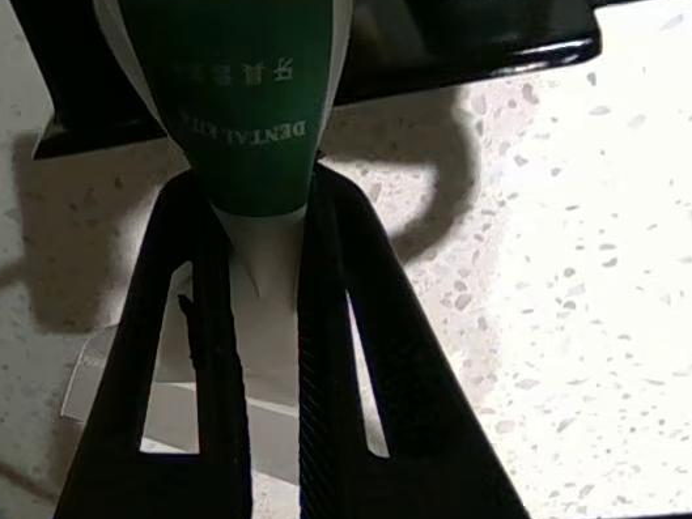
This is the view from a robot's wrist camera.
> I want to know how far the spot at pixel <476, 292> is from the camera. Measure in cm.
21.9cm.
> I want to know how far the spot at pixel <657, 167> is from the camera. Measure in cm.
19.7cm.
> I want to know how far the spot at pixel <652, 164> is from the camera. Measure in cm.
19.7cm.
> I want to know how far the spot at pixel <686, 84> is from the camera. Measure in cm.
18.5cm.
> I want to know how far the spot at pixel <22, 256> is from the camera. Measure in cm.
20.9cm.
